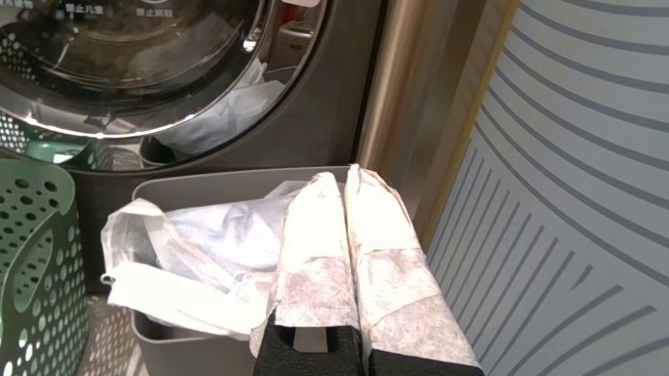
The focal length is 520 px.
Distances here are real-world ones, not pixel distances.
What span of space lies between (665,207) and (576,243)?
0.137 ft

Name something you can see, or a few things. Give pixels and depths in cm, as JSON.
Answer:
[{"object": "striped panel", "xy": [629, 159], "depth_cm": 19.9}]

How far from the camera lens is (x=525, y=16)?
26.2 centimetres

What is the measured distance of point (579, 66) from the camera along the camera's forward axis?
0.223 metres

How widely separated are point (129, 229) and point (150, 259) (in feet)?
0.141

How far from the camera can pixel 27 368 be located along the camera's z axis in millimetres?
572

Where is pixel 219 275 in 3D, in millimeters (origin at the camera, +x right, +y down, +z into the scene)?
(-132, 98, 580)

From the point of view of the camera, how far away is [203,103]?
25.99 inches

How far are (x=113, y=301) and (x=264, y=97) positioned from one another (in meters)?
0.306

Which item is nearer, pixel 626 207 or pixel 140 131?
pixel 626 207

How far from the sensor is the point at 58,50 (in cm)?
59.3

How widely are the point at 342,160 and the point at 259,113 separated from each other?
0.155 metres

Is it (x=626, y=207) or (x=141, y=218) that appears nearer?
(x=626, y=207)

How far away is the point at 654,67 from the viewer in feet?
0.625

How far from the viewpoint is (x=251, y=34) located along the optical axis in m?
0.615

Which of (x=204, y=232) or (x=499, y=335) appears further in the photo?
(x=204, y=232)

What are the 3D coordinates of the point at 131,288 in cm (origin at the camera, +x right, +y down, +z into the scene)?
(-22.0, 10.8, 54.8)

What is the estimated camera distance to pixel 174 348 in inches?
20.71
